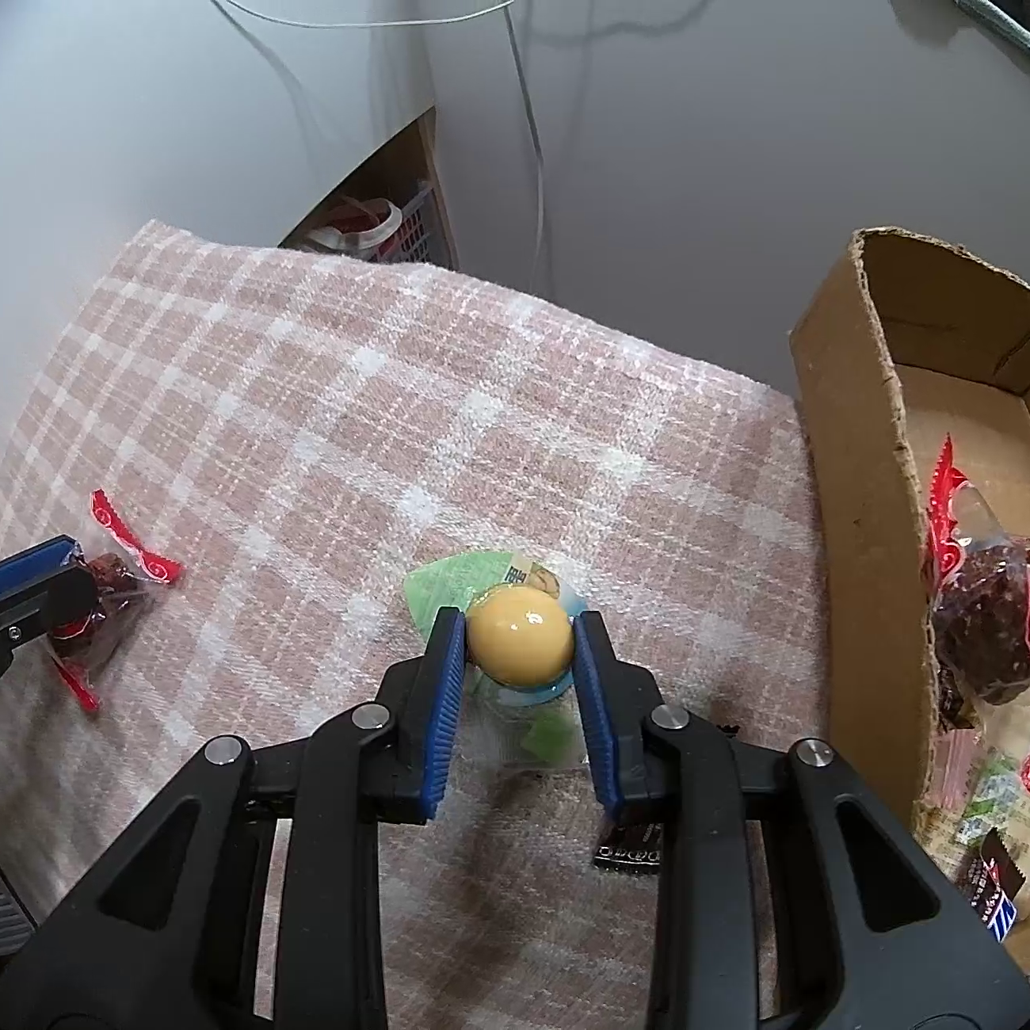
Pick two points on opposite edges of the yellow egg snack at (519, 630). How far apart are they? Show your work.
True size: about 2.6 cm
Endpoints: (519, 585), (519, 688)
Size in the image = 688 - 585 = 103 px
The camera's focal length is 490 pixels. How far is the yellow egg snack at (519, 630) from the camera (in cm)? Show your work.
Distance = focal length * true size / size in the image = 490 * 2.6 / 103 = 12.4 cm
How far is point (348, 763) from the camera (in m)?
0.066
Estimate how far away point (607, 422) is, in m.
0.153
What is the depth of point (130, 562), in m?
0.136
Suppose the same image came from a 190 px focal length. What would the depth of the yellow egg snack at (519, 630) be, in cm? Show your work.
Distance = focal length * true size / size in the image = 190 * 2.6 / 103 = 4.8 cm
